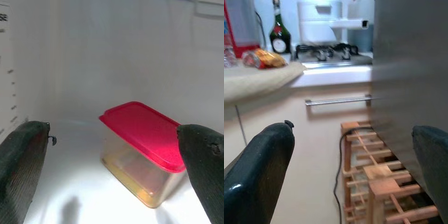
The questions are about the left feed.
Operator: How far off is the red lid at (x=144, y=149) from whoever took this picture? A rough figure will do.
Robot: About 16cm from the camera.
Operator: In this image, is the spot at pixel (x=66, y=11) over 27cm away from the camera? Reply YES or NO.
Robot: NO.
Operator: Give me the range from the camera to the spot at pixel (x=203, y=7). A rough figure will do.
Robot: Roughly 21cm from the viewpoint.
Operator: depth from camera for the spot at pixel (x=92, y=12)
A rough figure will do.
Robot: About 21cm from the camera.
